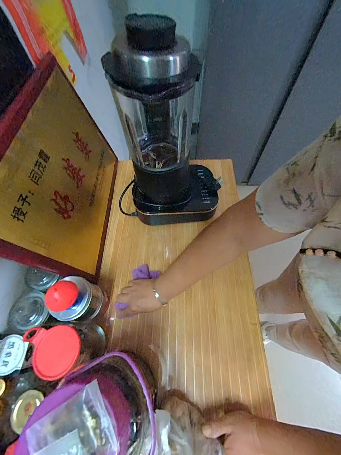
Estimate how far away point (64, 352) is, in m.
0.34
